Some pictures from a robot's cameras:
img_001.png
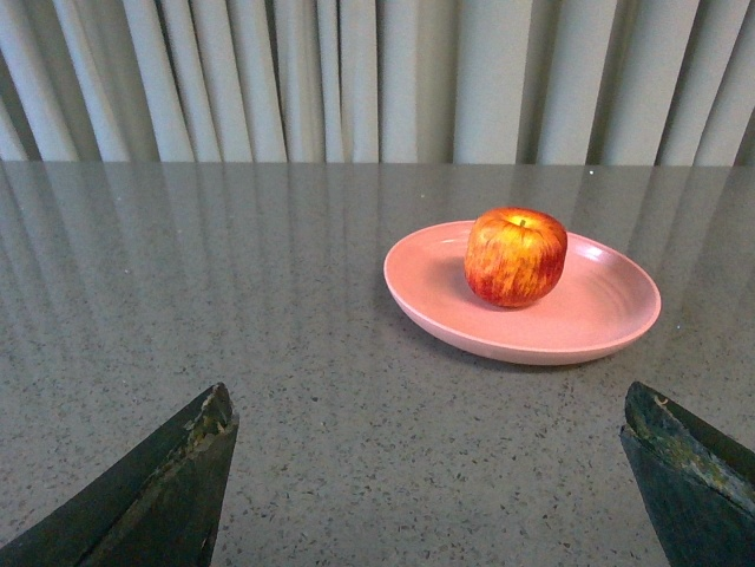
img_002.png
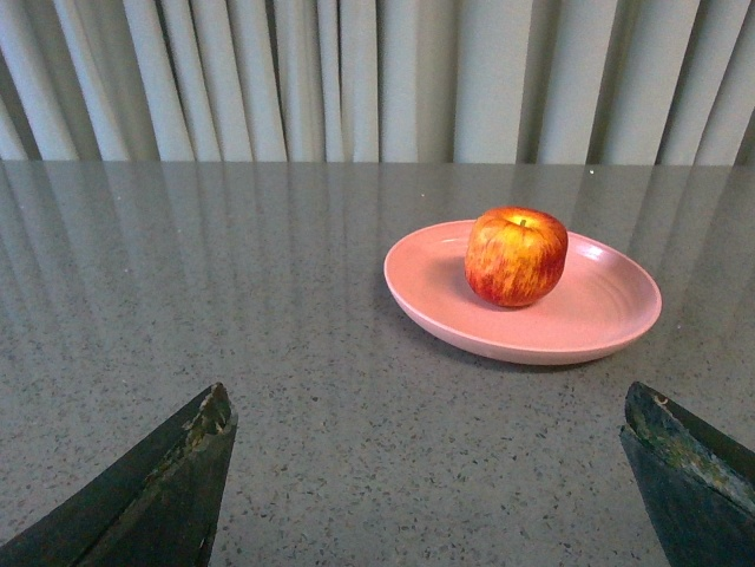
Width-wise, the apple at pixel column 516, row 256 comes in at 6.6 centimeters.
